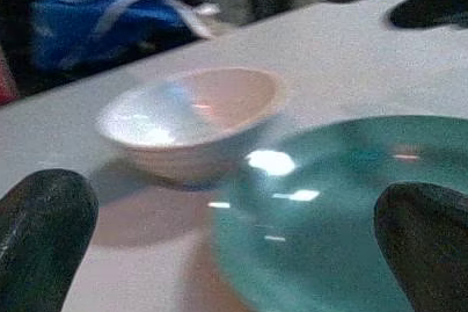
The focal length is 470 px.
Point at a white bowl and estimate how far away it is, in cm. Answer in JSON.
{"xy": [188, 125], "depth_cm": 45.9}
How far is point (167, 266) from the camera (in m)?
0.31
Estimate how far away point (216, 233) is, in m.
0.29
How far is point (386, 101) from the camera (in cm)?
46.3
